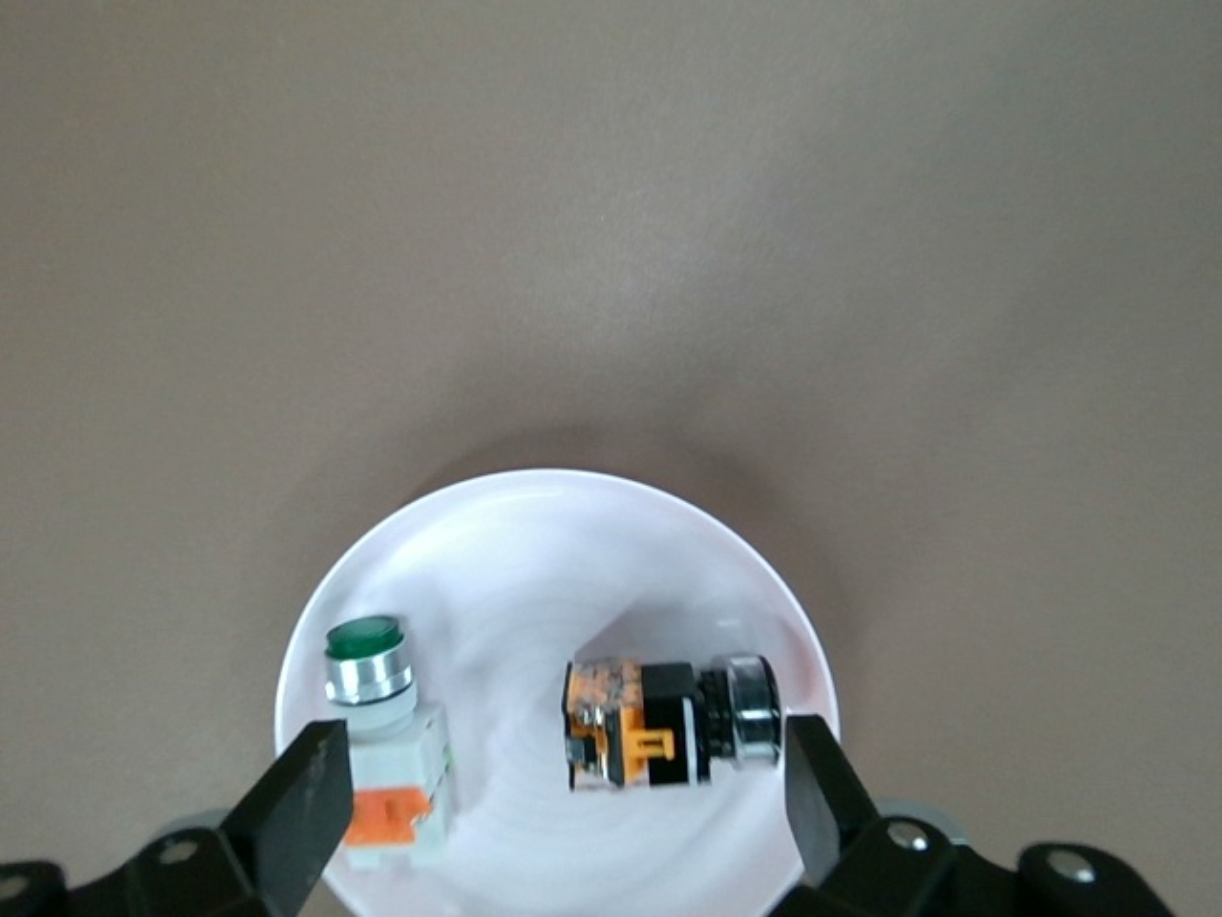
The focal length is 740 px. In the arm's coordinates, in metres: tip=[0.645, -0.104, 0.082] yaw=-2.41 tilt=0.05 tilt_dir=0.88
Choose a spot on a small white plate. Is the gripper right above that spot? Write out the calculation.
Small white plate: pixel (516, 574)
Spot straight below the gripper: (594, 603)
Offset right in the picture ≈ -0.026 m
Offset up in the picture ≈ 0.010 m
Picture right, in the arm's axes = (cos(yaw), sin(yaw)) = (cos(-2.41), sin(-2.41)) = (-0.744, -0.668)
Picture up, in the arm's axes = (-sin(yaw), cos(yaw)) = (0.668, -0.744)
Move = offset right × picture right + offset up × picture up = -0.026 × (-0.744, -0.668) + 0.010 × (0.668, -0.744) = (0.026, 0.010) m
New position = tip + move = (0.645, -0.104) + (0.026, 0.010) = (0.671, -0.094) m
Distance to move = √(0.026² + 0.010²) = 0.028 m
Lined up (within 0.02 m)? 0.028 ≥ 0.02, so no
